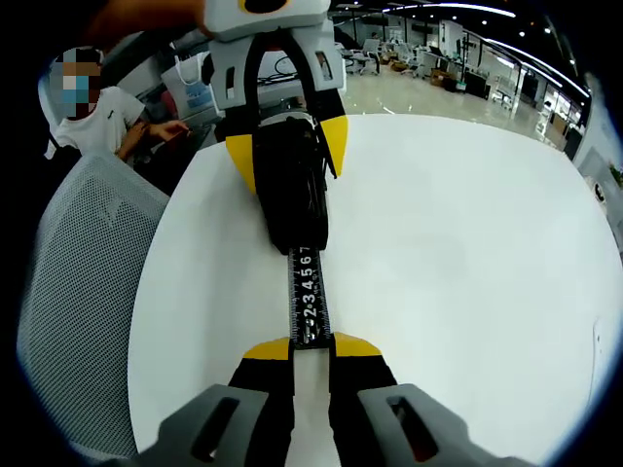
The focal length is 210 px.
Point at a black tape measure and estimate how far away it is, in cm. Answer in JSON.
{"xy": [310, 326], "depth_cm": 12.0}
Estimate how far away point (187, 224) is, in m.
0.205
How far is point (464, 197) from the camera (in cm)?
17.5
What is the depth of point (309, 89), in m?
0.119
